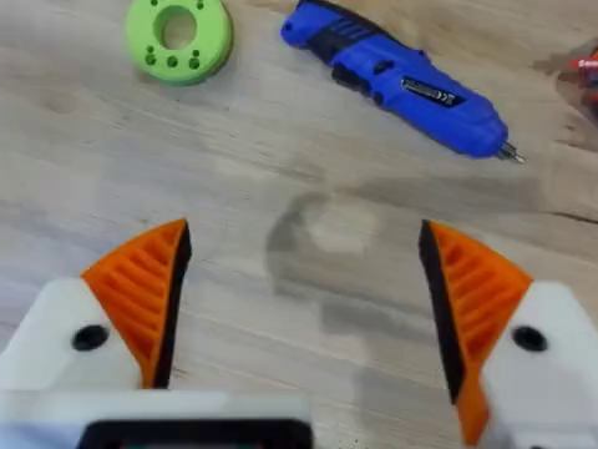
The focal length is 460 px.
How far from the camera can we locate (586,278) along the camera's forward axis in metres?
0.397

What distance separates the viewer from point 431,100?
355 mm

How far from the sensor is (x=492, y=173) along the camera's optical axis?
39.7 centimetres

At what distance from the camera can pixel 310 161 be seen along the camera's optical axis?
40.6 centimetres

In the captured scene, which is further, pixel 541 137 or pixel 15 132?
pixel 15 132

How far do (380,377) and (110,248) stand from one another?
0.899 feet

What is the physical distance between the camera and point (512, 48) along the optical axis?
1.276 feet

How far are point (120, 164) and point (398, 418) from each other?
13.50 inches

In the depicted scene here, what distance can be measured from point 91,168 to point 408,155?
28.7cm

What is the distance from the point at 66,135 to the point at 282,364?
28.8 cm

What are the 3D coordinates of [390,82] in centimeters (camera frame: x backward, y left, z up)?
(-35.9, -7.3, 11.2)

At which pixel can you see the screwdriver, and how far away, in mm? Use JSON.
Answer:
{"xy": [395, 76], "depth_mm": 357}

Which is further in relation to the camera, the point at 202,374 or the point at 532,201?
the point at 202,374

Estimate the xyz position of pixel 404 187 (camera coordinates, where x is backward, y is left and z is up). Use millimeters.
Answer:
(-402, -93, 33)

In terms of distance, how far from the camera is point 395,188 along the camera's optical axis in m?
0.403

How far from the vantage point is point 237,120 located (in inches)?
16.05

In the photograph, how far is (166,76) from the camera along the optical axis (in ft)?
1.277
